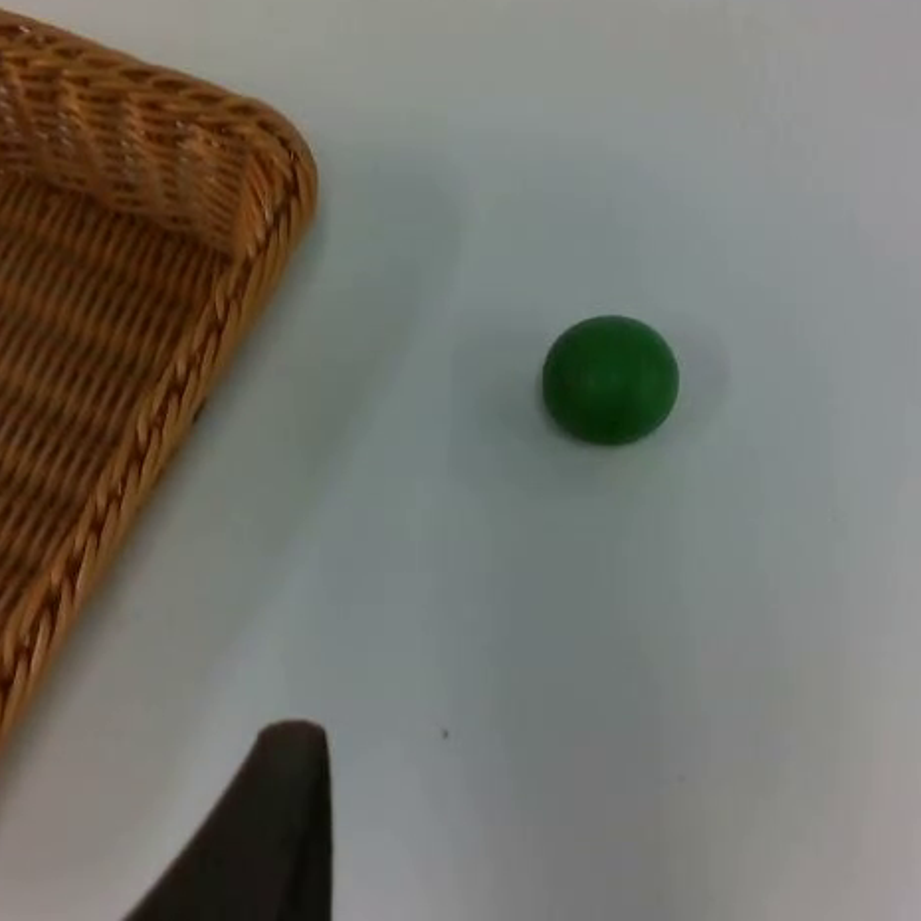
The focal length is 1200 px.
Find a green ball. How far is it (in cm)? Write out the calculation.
Pixel: (611, 383)
Edges: (539, 381), (678, 381)
Span in pixels = 678 − 539 = 139 px
True span ≈ 4.4 cm
Distance from the camera = focal length × true span / span in pixels = 1200 × 4.4 / 139 = 38.0 cm
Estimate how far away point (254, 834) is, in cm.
9.1
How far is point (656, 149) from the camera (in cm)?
45.3
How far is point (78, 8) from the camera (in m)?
0.488
